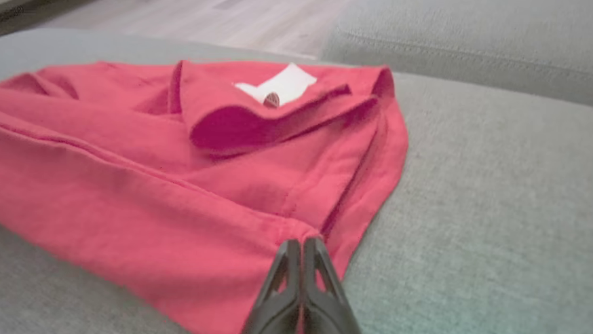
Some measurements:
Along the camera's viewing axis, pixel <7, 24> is 179.0 centimetres out.
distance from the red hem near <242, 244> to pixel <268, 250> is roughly 1.0 centimetres
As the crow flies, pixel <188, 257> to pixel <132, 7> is 200.0 centimetres.
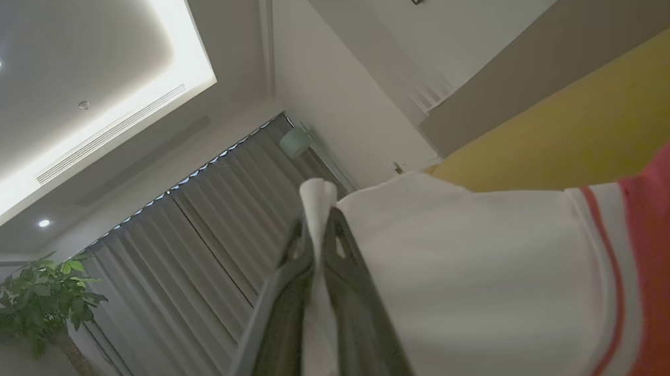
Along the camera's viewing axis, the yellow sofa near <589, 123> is 73.3 centimetres out.
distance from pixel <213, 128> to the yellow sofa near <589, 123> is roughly 331.8 centimetres
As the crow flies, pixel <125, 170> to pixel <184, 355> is 187.7 centimetres.
